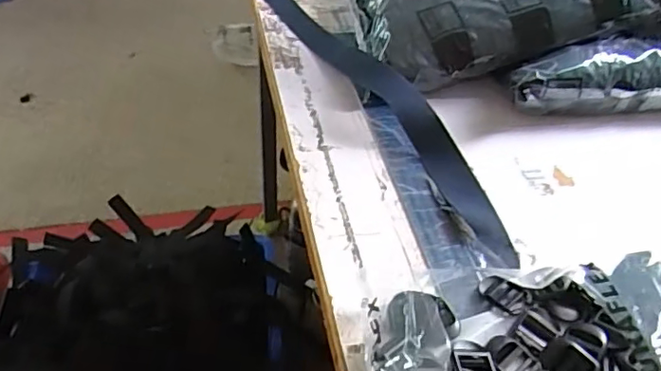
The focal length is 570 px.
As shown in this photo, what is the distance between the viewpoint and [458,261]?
48.2 centimetres

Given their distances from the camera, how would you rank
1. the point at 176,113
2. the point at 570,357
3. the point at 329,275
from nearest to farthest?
the point at 570,357
the point at 329,275
the point at 176,113

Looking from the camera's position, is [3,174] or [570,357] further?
[3,174]

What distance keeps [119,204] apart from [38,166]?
72.2 cm

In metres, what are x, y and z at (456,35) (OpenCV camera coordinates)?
(0.138, -0.164, 0.620)

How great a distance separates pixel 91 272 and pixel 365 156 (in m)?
0.542

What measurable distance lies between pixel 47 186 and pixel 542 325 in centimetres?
144.1

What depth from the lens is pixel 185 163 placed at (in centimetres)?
160.6

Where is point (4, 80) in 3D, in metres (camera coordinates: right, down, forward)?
(-1.020, -0.331, 1.841)

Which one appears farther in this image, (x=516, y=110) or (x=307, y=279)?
(x=307, y=279)

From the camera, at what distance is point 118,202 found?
1.026 meters

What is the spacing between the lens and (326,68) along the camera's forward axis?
2.242 ft

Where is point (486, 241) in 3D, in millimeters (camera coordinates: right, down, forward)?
(138, 49, 500)

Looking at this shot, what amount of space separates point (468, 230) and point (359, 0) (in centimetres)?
38.0

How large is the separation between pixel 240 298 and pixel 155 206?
66.0 centimetres

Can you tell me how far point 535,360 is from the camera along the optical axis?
413mm

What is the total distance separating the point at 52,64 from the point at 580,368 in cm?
185.1

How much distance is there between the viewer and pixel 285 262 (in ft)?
3.399

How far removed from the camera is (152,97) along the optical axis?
1763 millimetres

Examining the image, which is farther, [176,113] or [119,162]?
[176,113]

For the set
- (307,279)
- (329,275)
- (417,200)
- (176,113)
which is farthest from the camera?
(176,113)

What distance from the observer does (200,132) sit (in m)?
1.688

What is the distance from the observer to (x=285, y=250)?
1.038 metres
